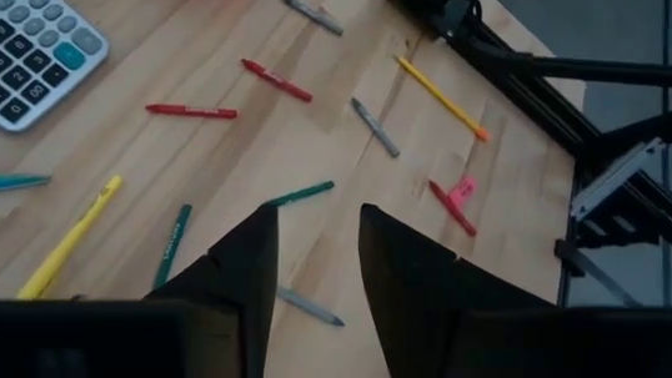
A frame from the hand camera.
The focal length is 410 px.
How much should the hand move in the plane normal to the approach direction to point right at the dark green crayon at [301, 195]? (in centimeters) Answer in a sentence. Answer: The gripper should go 0.4cm to the right and 12.2cm down.
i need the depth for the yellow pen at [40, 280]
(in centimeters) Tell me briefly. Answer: About 29.2cm.
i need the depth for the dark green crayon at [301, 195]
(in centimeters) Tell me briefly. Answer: About 41.2cm.
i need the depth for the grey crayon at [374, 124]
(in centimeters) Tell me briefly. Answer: About 48.4cm.
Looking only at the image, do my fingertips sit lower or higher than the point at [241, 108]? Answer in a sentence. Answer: In the image, the fingertips appear lower than the point at [241, 108].
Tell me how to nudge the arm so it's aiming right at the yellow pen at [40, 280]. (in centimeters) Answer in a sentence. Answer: Correction is 19.0cm to the left and 12.9cm down.
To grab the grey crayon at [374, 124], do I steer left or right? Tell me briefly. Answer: Right.
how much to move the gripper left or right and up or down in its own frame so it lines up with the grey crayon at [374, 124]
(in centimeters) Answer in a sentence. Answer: The in-plane displacement from the gripper axis to the grey crayon at [374, 124] amounts to 9.3cm to the right and 7.3cm down.
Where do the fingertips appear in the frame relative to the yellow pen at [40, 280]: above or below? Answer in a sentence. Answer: In the frame, the fingertips are above the yellow pen at [40, 280].
